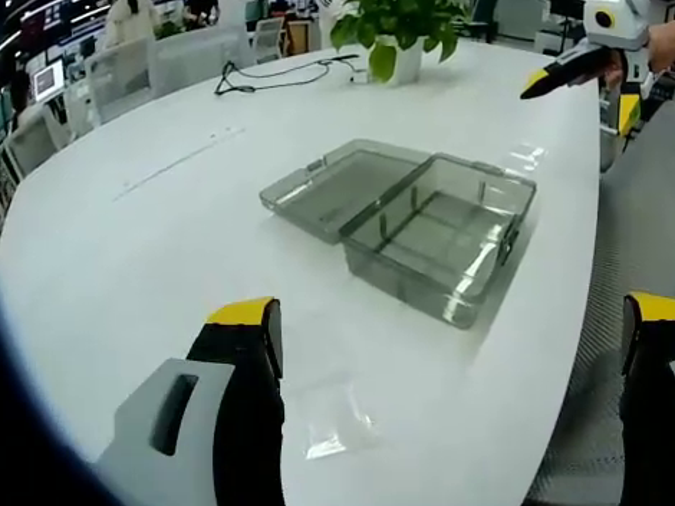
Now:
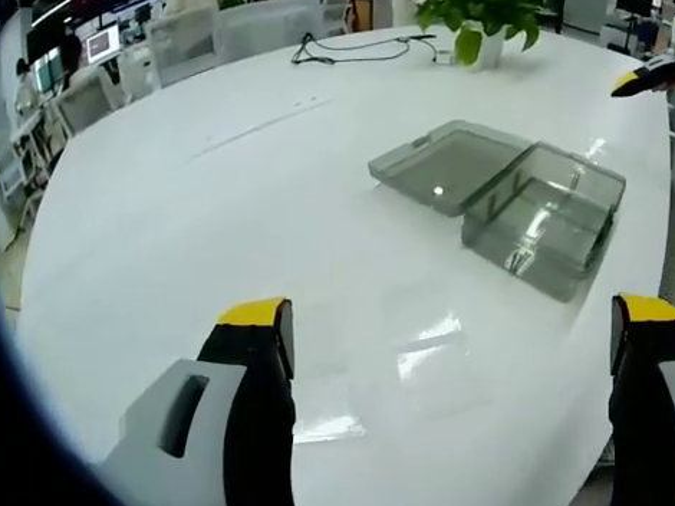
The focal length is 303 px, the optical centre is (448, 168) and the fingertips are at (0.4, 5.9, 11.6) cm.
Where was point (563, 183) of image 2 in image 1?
[470, 195]
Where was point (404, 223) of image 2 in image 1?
[296, 254]
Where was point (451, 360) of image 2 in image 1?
[340, 400]
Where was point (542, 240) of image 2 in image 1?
[440, 261]
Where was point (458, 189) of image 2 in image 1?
[343, 213]
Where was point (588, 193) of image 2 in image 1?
[494, 203]
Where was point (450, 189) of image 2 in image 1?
[335, 213]
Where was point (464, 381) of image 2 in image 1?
[355, 424]
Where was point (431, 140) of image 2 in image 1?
[327, 162]
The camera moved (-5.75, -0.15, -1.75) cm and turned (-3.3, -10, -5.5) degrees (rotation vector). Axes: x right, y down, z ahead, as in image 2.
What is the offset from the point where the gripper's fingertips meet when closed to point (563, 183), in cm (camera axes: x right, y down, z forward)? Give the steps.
Same point in image 1: (470, 195)
Lens distortion: too large to triangulate
Estimated depth ≈ 34.4 cm
Right of the camera ≈ 13.7 cm
Down from the camera ≈ 1.8 cm
Offset = (right, down, depth) - fingertips = (13.7, 1.8, 34.4) - (0.4, 5.9, 11.6) = (13.3, -4.1, 22.8) cm
Between the fingers? no
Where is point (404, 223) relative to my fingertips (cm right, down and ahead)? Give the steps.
Same point in image 1: (296, 254)
Lens distortion: too large to triangulate
Estimated depth ≈ 28.4 cm
Right of the camera ≈ -4.3 cm
Down from the camera ≈ 5.3 cm
Offset = (right, down, depth) - fingertips = (-4.3, 5.3, 28.4) - (0.4, 5.9, 11.6) = (-4.7, -0.6, 16.8) cm
Between the fingers? no
